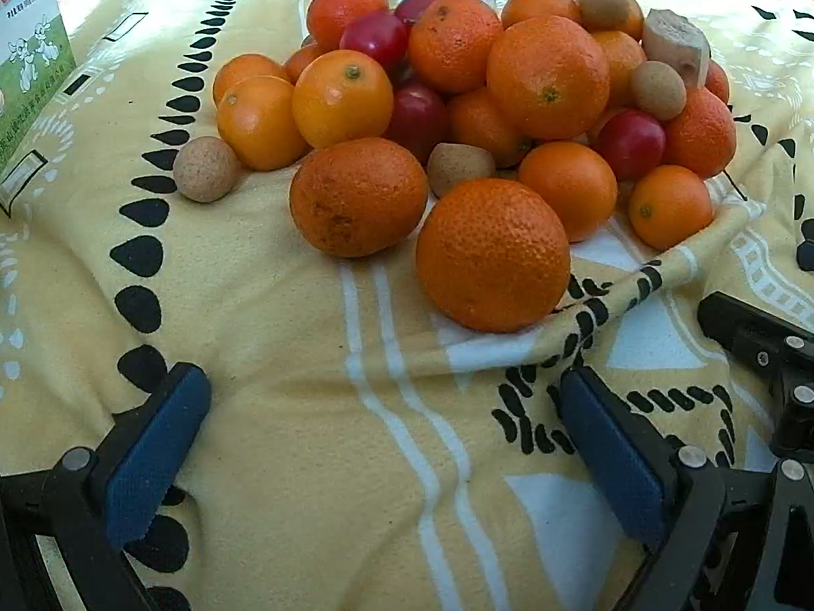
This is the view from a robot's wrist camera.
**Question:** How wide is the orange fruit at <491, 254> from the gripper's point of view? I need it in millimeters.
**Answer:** 39 mm

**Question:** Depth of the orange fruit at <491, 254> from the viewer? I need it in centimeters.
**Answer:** 9.4 cm

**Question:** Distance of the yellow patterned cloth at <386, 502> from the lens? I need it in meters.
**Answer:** 0.074 m

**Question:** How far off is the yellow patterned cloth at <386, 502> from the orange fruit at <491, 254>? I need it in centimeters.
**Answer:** 5.9 cm

